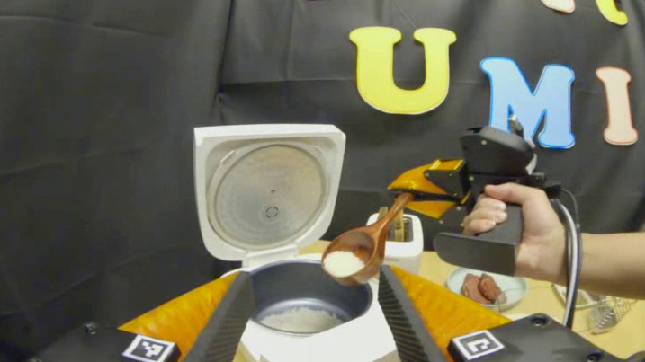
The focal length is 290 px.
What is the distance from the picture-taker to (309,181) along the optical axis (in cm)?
49.8

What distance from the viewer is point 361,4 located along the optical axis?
84.9 centimetres

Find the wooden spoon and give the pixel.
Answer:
[362, 243]

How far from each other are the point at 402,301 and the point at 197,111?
3.296ft

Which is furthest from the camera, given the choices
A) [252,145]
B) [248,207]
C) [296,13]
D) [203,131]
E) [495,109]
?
[296,13]

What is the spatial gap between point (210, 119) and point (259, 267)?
29.26 inches

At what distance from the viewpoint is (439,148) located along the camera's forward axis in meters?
0.867

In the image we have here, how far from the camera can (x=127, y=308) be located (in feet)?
2.308

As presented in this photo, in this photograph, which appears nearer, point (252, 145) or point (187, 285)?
point (252, 145)

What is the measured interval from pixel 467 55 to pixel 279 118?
708mm

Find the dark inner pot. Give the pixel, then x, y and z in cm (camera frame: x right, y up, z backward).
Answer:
[301,316], at (-3.6, -30.2, -50.1)

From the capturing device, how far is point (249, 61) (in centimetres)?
98.2

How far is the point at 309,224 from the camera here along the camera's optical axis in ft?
1.740

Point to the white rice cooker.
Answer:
[321,360]

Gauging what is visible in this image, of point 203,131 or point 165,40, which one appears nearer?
point 203,131

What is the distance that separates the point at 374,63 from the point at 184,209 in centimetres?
87.1

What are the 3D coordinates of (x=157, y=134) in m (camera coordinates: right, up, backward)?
(-0.527, 0.157, -0.799)

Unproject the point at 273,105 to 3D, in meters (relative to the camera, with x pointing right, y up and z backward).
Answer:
(-0.179, 0.309, -0.994)

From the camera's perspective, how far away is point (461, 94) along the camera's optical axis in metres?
0.808

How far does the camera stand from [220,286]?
126 mm
